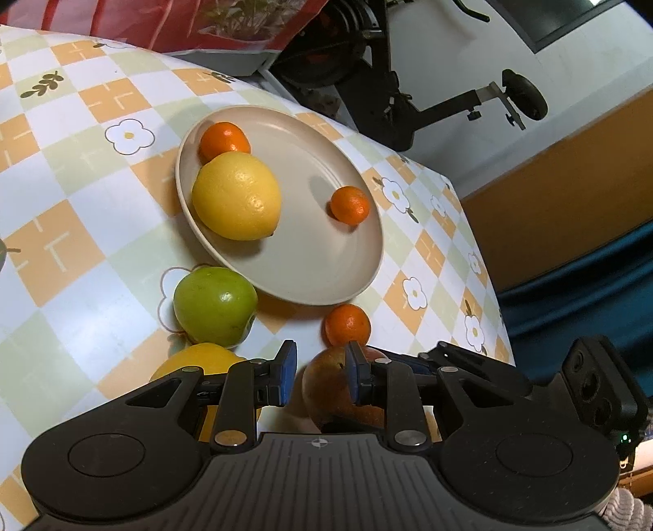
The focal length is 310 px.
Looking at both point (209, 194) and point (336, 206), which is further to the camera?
point (336, 206)

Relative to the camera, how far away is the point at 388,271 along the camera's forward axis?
12.38 inches

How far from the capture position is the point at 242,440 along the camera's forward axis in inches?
2.39

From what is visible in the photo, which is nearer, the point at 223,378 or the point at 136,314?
the point at 223,378

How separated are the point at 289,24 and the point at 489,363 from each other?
3.852ft

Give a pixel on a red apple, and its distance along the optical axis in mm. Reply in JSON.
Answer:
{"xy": [327, 388], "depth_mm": 152}

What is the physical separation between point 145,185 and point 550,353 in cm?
86.1

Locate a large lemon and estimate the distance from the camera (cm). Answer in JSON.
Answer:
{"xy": [236, 196], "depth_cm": 17.3}

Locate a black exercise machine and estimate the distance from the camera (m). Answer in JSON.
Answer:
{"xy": [387, 81], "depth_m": 0.865}

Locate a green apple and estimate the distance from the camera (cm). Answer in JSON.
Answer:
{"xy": [215, 305], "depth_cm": 14.8}

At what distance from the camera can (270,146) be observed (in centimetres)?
26.6

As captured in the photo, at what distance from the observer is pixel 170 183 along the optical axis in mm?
201

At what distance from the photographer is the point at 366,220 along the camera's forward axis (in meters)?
0.298

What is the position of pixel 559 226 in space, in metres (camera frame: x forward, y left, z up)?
(0.652, -0.672, 0.140)

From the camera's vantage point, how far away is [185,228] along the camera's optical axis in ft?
0.642

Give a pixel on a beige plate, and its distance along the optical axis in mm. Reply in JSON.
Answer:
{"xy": [327, 269], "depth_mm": 256}

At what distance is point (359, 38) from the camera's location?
87.3cm

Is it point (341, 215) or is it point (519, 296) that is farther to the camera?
point (519, 296)

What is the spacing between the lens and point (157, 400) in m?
0.077

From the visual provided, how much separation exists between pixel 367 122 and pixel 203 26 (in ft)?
2.397

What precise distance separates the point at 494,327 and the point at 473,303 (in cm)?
7.4

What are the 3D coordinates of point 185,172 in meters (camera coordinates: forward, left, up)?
(0.192, 0.095, 0.073)

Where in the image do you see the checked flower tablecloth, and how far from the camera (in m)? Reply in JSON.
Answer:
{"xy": [61, 245], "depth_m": 0.136}
